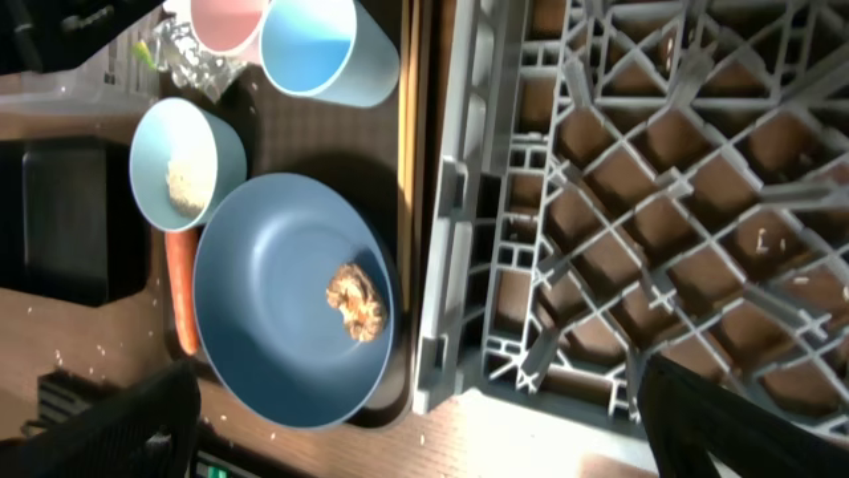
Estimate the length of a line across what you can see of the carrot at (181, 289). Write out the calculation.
True size ≈ 12.4 cm
Opposite edges: (181, 233), (183, 351)
Size in pixels = √((183 - 181)² + (351 - 233)²) = 118 px
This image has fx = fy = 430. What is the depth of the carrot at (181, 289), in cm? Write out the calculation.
Depth = focal length × true size / size in pixels = 430 × 12.4 / 118 = 45.2 cm
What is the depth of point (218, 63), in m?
0.40
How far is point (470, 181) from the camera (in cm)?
24.5
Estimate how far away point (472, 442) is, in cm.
32.9
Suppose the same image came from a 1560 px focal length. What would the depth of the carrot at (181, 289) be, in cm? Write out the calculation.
Depth = focal length × true size / size in pixels = 1560 × 12.4 / 118 = 163.9 cm
